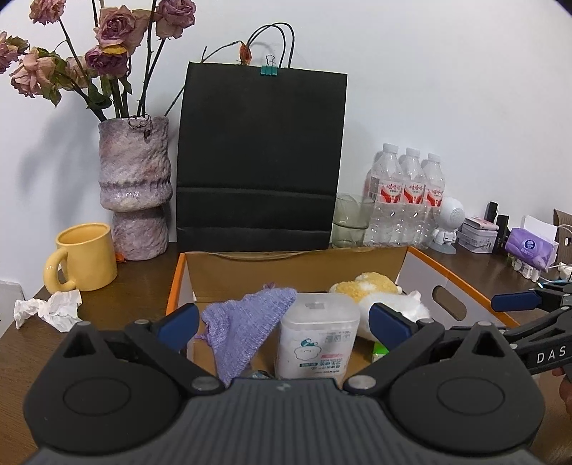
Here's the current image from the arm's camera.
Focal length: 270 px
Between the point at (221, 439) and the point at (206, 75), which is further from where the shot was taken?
the point at (206, 75)
